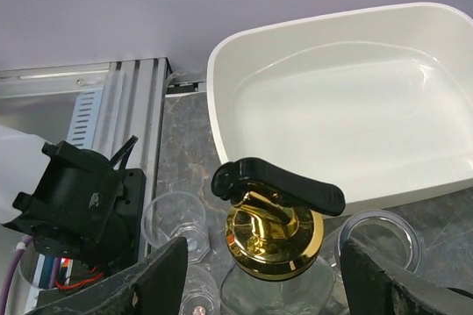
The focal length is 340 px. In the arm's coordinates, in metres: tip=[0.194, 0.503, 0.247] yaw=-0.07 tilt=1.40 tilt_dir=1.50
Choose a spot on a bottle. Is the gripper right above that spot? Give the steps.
Bottle: at (253, 182)
Going straight down, the gripper lands at: (262, 246)
Gap right in the image ≈ 0.000 m
Gap up in the image ≈ -0.009 m (measured parallel to the ground, though from here the point appears above the landing spot)
Image right, in the arm's axes = (cos(yaw), sin(yaw)) = (cos(-0.07), sin(-0.07)) = (0.998, -0.070)
Image up, in the arm's axes = (-sin(yaw), cos(yaw)) = (0.070, 0.998)
Move = gap right × image right + gap up × image up = 0.000 × (0.998, -0.070) + (-0.009) × (0.070, 0.998) = (-0.001, -0.009) m
Goal = tip + move = (0.194, 0.503) + (-0.001, -0.009) = (0.193, 0.494) m
Length of the move = √((-0.001)² + (-0.009)²) = 0.009 m
Lined up (within 0.02 m)? 0.009 < 0.02, so yes
